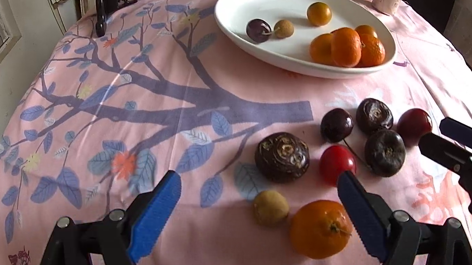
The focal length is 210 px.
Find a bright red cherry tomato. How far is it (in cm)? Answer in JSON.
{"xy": [337, 164], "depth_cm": 14.1}
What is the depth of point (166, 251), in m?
0.11
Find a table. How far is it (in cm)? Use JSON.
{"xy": [155, 108], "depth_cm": 18.9}
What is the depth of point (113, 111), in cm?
18.4
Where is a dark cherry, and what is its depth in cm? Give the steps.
Position in the image: (258, 31)
Edge pixels: (248, 21), (268, 39)
Size in pixels = sqrt((268 - 248)^2 + (39 - 21)^2) = 27 px
True size: about 3.2 cm
Distance from the camera = focal length * true size / size in pixels = 210 * 3.2 / 27 = 24.9 cm
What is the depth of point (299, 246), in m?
0.10
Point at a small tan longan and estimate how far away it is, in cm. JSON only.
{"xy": [283, 27], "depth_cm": 24.5}
